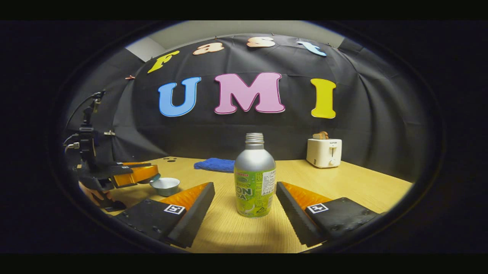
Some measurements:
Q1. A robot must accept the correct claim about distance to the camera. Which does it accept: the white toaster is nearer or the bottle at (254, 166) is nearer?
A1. the bottle is nearer

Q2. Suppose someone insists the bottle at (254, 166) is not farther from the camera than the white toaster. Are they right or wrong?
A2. right

